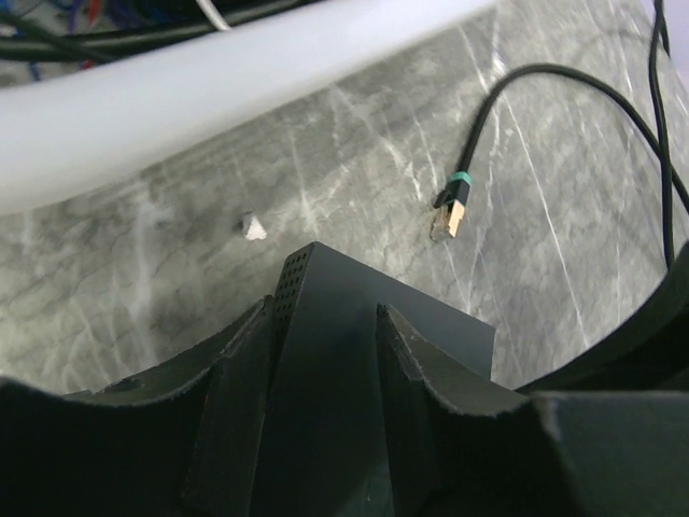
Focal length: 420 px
Distance of the spot at <643, 189> relative to the spot at <655, 232>, in centimetres? Round it. Answer: 4 cm.
The spot at <643, 189> closer than the spot at <481, 287>? (yes/no) Answer: No.
Find out if the spot at <579, 330> is farther than 40 cm from the camera
(yes/no) Answer: No.
So how far away from us is the spot at <182, 296> in this picture, in centimetres? Round it. Answer: 15 cm.
What is the depth value of the spot at <655, 232>, in centimetres? Round it. Answer: 37 cm.
